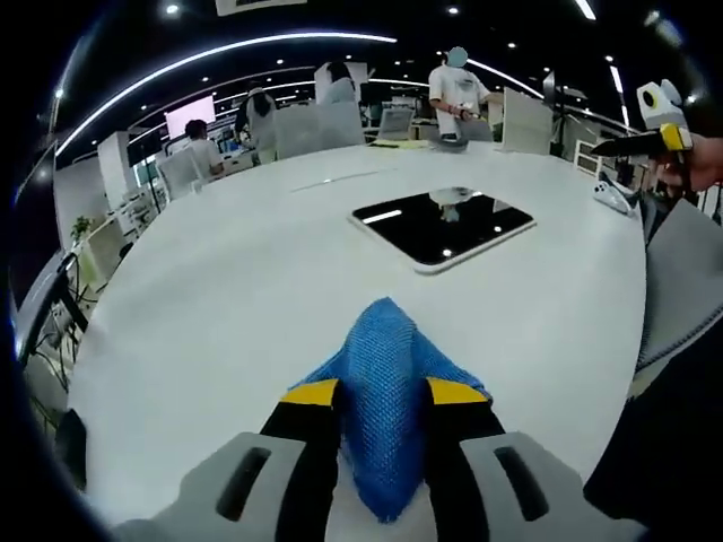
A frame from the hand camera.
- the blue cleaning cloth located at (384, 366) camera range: 0.108m
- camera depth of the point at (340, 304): 0.186m
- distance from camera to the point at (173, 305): 0.192m
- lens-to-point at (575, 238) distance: 0.255m
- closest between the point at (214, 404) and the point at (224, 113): The point at (214, 404)
